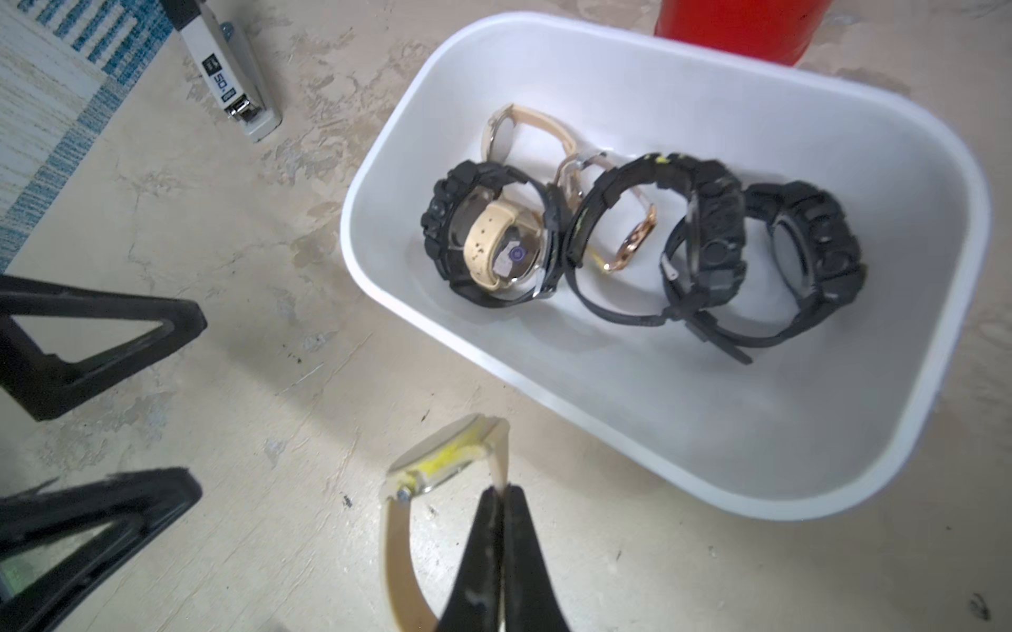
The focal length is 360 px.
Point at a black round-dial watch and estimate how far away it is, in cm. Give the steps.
Location: (469, 189)
Edges: (422, 228), (562, 241)
Apparent size = √((562 - 422)² + (241 - 228)²) = 141 px
True size ≈ 7.6 cm
Distance from the camera = focal length × true size / apparent size = 360 × 7.6 / 141 = 19.4 cm
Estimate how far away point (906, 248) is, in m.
0.144
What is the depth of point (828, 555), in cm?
16.2
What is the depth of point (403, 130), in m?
0.205
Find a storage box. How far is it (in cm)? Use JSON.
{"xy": [781, 437], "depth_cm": 17.0}
